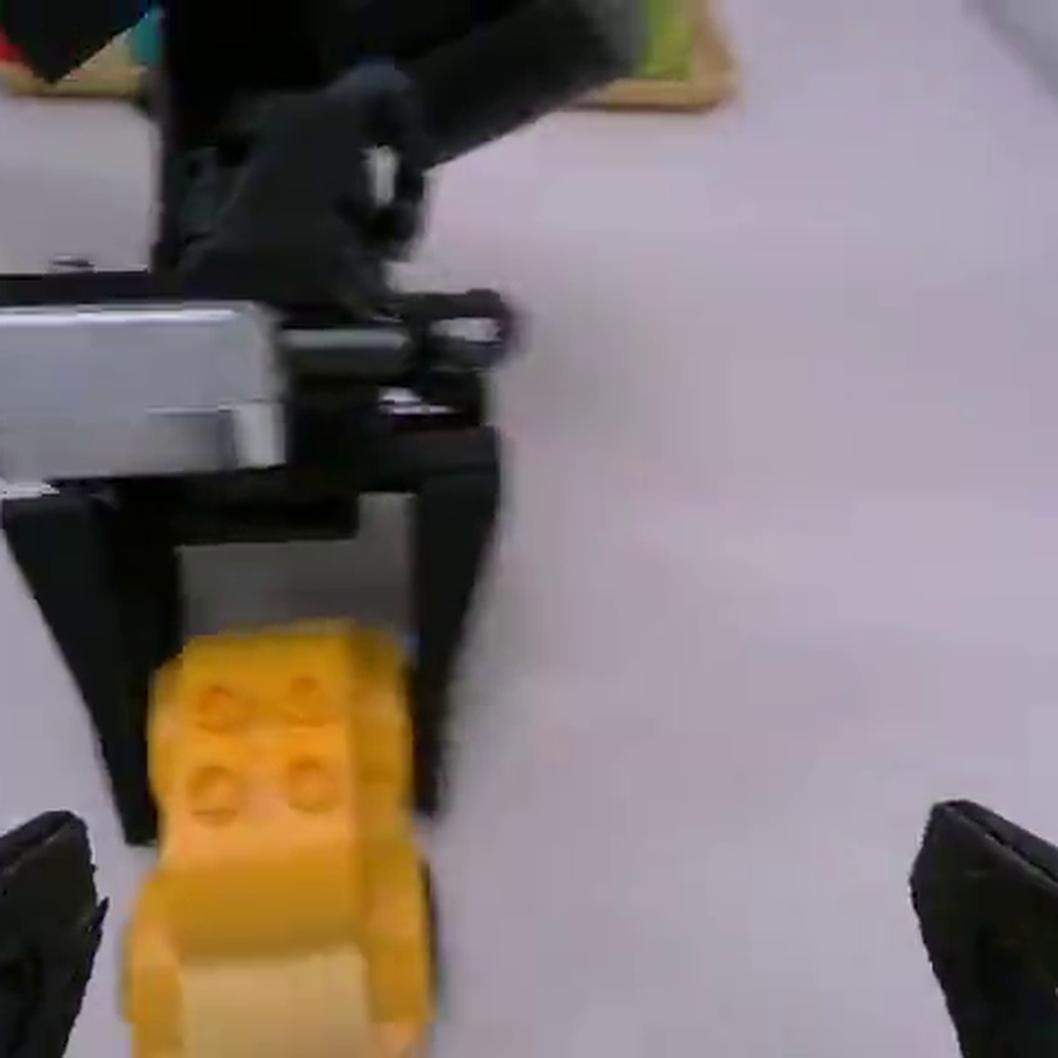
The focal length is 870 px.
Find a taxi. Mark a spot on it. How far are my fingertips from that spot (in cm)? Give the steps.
Where the fingertips would meet: at (509, 856), depth ~ 9.5 cm
Taxi: at (263, 847), depth ~ 14.8 cm
Forward = object depth - fingertip depth = 14.8 - 9.5 = 5.3 cm
Right of the fingertips ~ -4.2 cm
Down from the fingertips ~ 1.8 cm
Straight-line distance = sqrt(forward**2 + right**2 + down**2) = sqrt(5.3**2 + (-4.2)**2 + 1.8**2) = 7.0 cm
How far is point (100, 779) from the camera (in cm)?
20.9
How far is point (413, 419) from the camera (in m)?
0.193
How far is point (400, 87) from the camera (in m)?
0.186
